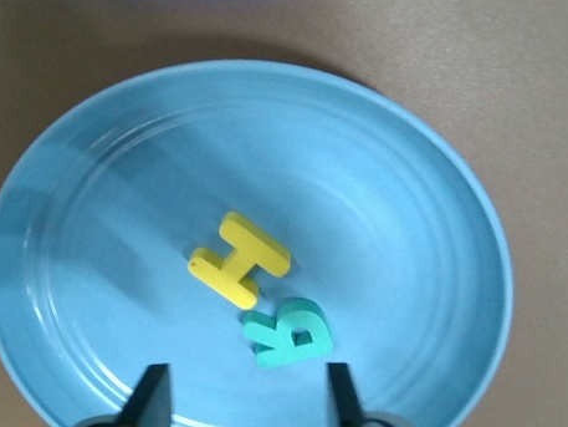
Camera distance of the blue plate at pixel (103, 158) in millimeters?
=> roughly 167 millimetres
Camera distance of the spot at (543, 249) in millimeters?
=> roughly 192 millimetres
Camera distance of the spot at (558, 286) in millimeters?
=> roughly 199 millimetres
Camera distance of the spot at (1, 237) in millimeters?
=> roughly 170 millimetres
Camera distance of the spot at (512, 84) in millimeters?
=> roughly 166 millimetres
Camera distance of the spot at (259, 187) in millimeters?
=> roughly 176 millimetres
